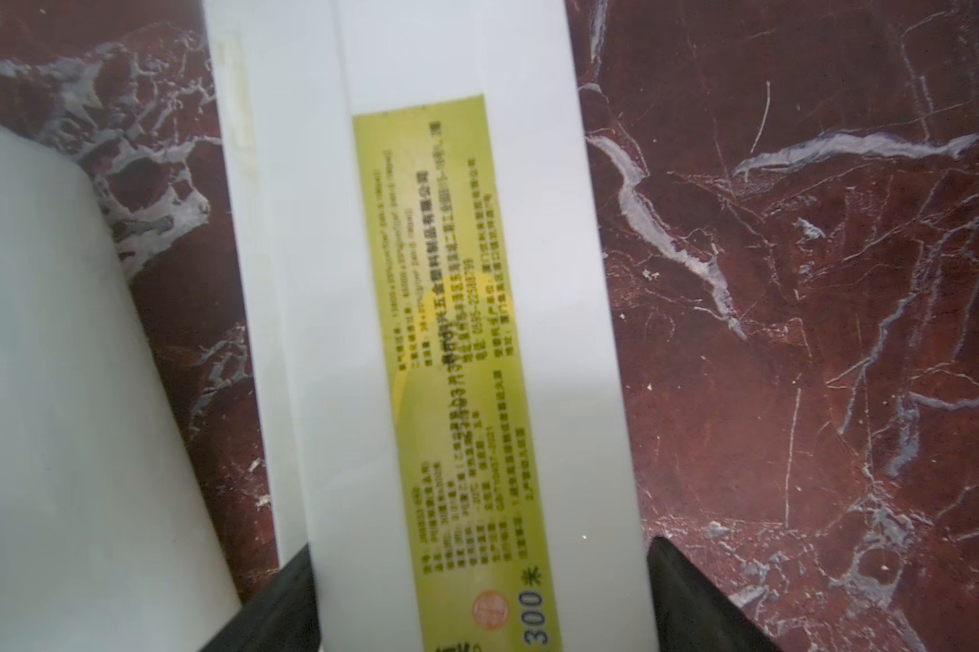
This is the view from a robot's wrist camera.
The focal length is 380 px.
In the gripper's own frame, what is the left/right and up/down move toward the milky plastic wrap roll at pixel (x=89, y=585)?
11.7 cm left; 2.3 cm down
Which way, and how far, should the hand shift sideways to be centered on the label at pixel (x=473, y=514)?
0.3 cm left
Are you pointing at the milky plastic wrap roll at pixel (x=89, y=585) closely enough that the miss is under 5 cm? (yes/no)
no
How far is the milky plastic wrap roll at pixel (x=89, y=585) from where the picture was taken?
~11.1 cm
